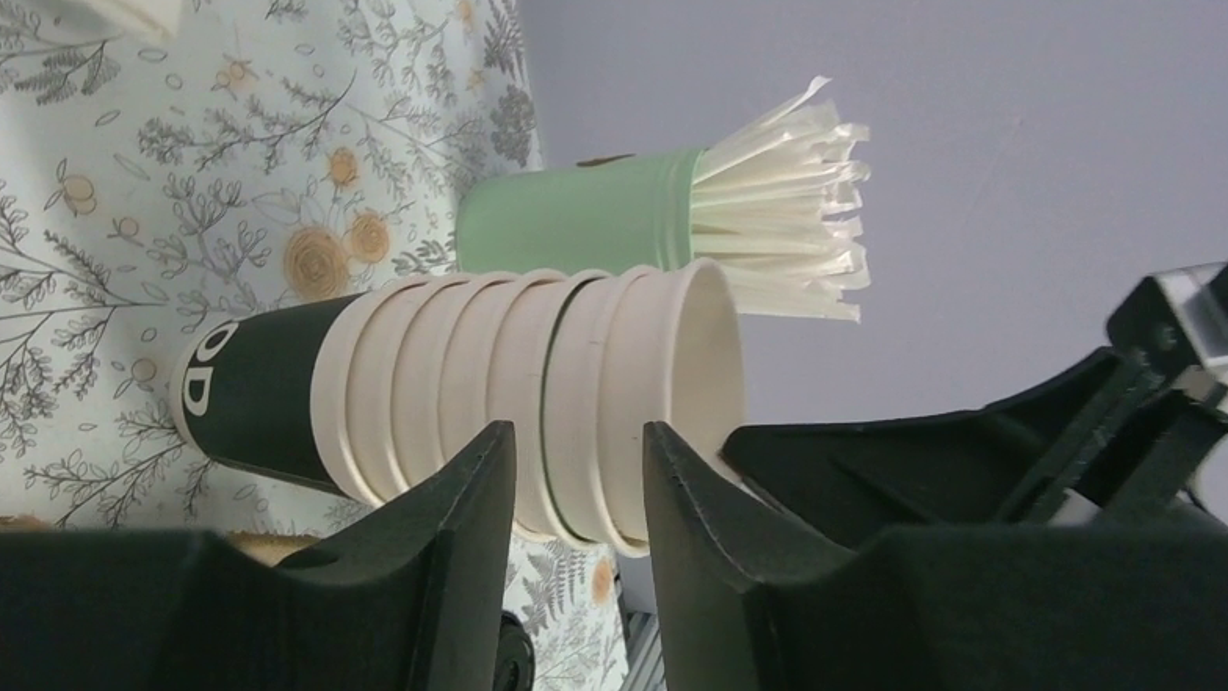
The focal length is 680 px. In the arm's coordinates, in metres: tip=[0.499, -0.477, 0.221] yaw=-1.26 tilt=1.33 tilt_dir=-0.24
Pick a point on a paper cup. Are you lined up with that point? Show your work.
Paper cup: pixel (570, 408)
Going straight down, the gripper lands at: (67, 414)
Error right in the image ≈ 0.021 m
Error up in the image ≈ 0.003 m
Image right, in the arm's axes = (cos(yaw), sin(yaw)) = (cos(-1.26), sin(-1.26)) = (0.306, -0.952)
Image up, in the arm's axes = (-sin(yaw), cos(yaw)) = (0.952, 0.306)
Move = error right * image right + error up * image up = 0.021 * (0.306, -0.952) + 0.003 * (0.952, 0.306) = (0.009, -0.019) m
New position = tip + move = (0.499, -0.477) + (0.009, -0.019) = (0.508, -0.496) m
Length of the move = sqrt(0.009^2 + (-0.019)^2) = 0.021 m
Lined up (within 0.02 m)? 0.021 >= 0.02, so no
